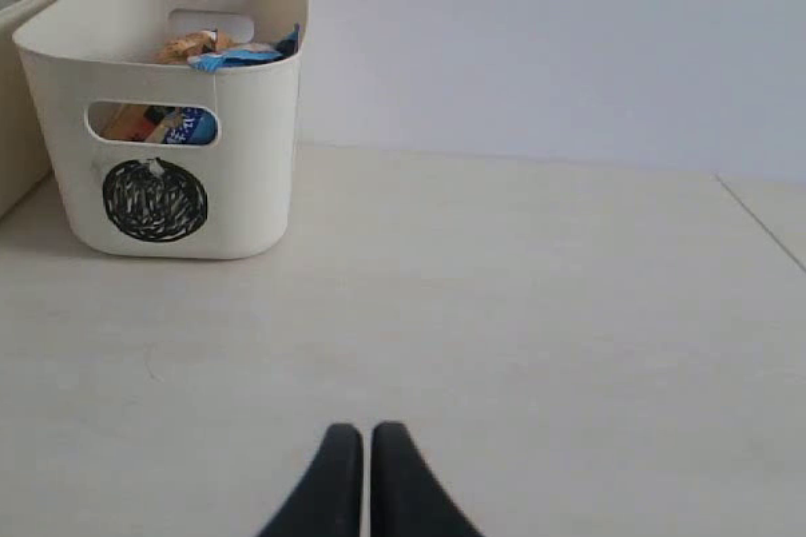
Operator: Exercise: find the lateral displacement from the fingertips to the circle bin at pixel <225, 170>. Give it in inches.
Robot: left 3.7 in
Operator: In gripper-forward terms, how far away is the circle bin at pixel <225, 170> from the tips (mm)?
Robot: 328 mm
